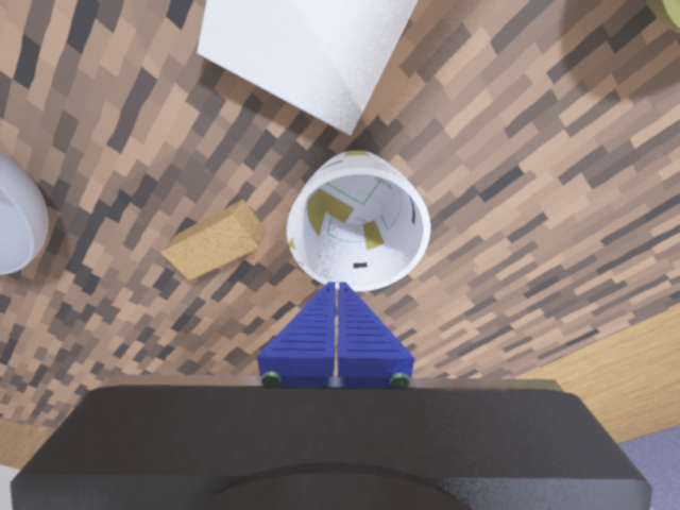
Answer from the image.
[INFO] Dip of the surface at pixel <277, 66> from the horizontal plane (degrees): 0
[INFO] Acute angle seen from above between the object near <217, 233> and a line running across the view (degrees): 28
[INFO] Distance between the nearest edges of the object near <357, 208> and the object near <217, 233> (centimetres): 5.2
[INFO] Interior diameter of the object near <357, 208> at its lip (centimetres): 8.7
